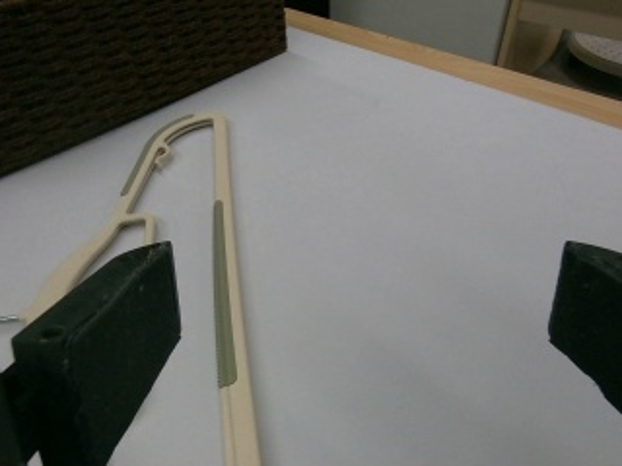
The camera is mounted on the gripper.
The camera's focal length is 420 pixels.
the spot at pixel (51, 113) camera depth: 0.375 m
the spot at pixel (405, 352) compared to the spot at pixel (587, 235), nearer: The spot at pixel (405, 352)
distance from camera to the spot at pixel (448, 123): 0.393 m
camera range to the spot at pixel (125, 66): 0.398 m
